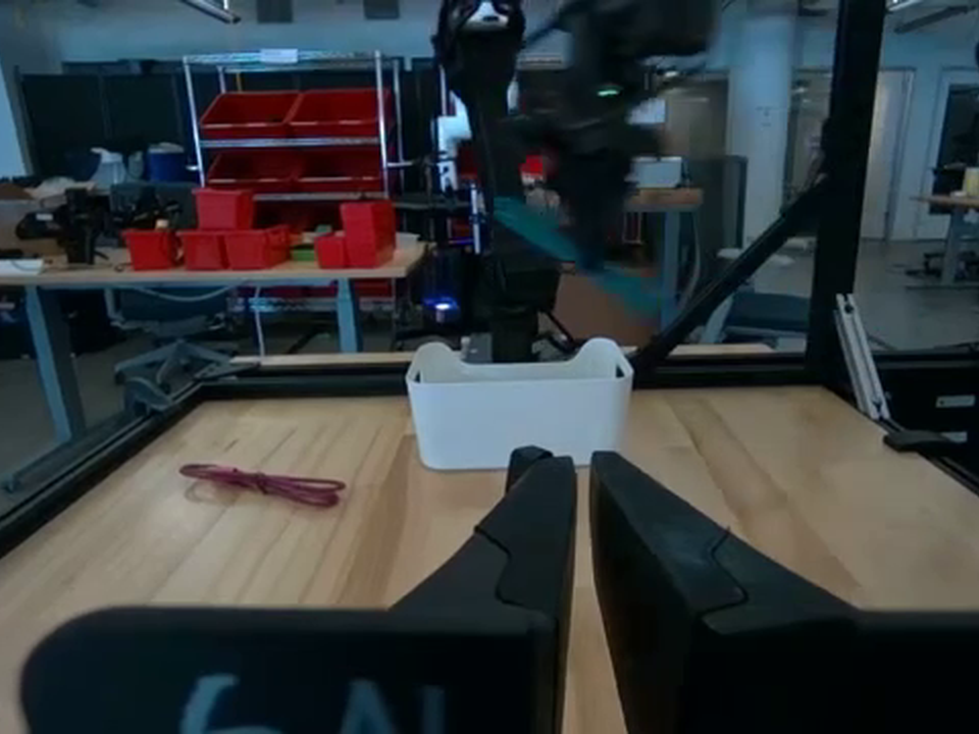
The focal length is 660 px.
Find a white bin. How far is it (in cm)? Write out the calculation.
Location: (492, 408)
Endpoints: (411, 407), (627, 401)
Size in pixels = sqrt((627 - 411)^2 + (407 - 401)^2) = 216 px
Actual size: about 18.2 cm
Depth = focal length * actual size / size in pixels = 660 * 18.2 / 216 = 55.6 cm
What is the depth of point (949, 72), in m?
4.86
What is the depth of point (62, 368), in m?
2.65
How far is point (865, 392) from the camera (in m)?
0.70
